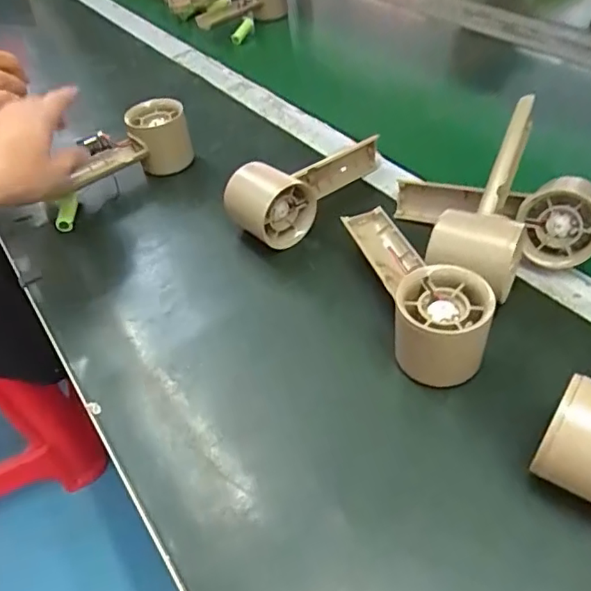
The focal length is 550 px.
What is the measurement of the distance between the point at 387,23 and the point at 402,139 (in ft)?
0.977

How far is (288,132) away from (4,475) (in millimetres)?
890

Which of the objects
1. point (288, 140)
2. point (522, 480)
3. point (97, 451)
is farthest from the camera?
point (97, 451)

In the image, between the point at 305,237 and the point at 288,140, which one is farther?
the point at 288,140

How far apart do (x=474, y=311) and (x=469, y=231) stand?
68 mm

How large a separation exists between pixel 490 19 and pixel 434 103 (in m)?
0.495

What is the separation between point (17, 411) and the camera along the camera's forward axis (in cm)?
102.8

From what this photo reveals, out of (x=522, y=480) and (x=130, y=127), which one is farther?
(x=130, y=127)

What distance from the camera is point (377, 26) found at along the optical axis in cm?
112.2

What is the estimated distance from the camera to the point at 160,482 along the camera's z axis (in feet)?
1.062

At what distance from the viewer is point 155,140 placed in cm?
54.1

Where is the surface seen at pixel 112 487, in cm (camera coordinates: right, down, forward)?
(-38.2, 40.1, 114.9)

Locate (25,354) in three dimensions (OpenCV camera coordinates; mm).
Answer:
(-386, 85, 788)

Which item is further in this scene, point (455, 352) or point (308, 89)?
point (308, 89)

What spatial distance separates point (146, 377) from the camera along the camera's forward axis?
0.378m

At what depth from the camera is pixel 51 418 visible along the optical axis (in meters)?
1.051

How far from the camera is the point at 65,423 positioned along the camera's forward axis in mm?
1059

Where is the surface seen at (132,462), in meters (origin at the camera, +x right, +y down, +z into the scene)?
(-0.099, 0.101, 0.333)

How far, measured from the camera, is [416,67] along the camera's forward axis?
1.221m

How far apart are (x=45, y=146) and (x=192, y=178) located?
0.148 m

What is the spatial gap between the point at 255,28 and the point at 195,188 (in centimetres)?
47.9

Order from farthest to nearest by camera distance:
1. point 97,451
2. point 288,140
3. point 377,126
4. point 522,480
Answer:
point 377,126 → point 97,451 → point 288,140 → point 522,480

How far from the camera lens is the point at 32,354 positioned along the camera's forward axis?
79.2 cm
